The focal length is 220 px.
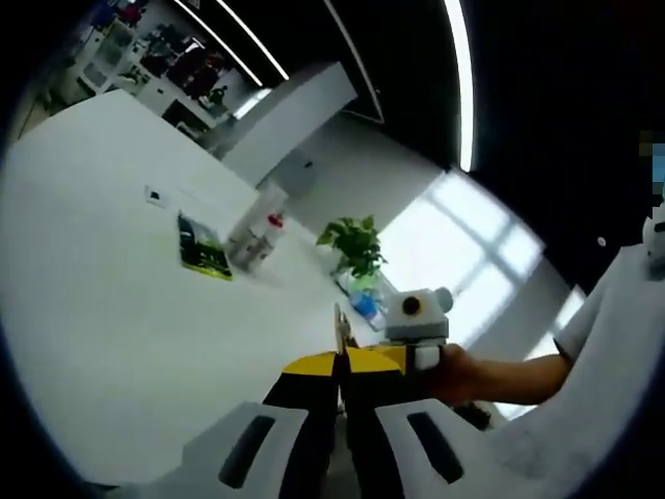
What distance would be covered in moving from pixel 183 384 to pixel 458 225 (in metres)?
2.658

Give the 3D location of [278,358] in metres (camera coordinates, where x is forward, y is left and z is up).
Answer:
(0.329, 0.096, -0.181)

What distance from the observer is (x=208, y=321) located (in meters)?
0.262

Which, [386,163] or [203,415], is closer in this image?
[203,415]

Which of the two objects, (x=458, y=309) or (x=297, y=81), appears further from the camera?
(x=297, y=81)

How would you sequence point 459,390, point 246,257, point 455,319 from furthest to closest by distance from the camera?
point 455,319
point 246,257
point 459,390

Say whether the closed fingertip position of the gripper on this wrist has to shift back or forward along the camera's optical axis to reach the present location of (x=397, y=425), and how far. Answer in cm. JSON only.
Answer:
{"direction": "back", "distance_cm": 7.8}

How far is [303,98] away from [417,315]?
10.128ft

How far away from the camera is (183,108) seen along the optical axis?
5.241 ft

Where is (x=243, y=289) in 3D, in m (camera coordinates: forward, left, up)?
(0.403, 0.183, -0.078)

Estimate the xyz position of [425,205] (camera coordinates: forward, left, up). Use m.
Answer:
(2.482, -1.075, 0.539)

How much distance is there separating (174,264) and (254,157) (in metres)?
2.843

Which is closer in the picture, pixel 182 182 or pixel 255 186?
pixel 182 182

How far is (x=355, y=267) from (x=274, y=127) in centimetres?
234.0

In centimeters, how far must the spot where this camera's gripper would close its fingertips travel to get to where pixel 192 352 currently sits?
19.7

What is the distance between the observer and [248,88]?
3964mm

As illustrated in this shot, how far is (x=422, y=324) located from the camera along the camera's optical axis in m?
0.231

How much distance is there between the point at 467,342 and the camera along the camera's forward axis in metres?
1.836

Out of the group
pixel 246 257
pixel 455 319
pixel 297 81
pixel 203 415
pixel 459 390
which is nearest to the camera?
pixel 203 415

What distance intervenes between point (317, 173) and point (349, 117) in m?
1.314

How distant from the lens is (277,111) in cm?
239.1

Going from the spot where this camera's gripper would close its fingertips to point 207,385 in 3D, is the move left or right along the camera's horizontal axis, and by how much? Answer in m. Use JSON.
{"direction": "left", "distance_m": 0.143}

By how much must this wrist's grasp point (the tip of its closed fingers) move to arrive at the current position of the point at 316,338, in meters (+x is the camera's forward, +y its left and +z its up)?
(0.369, 0.045, -0.159)

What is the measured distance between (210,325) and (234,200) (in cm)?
62.4

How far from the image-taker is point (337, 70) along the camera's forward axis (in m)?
2.330

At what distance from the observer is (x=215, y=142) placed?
1.596m

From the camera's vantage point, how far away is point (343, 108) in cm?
347.1
